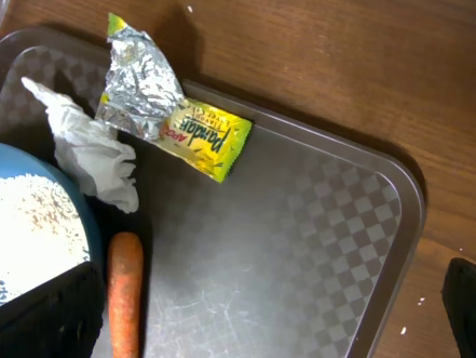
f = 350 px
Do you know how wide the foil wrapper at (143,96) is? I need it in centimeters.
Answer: Looks like 6.1 cm.
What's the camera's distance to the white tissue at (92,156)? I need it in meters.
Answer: It's about 0.289 m away.
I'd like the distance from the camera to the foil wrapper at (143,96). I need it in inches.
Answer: Maybe 11.4 in.
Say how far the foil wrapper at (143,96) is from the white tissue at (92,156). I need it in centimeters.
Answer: I get 6.5 cm.
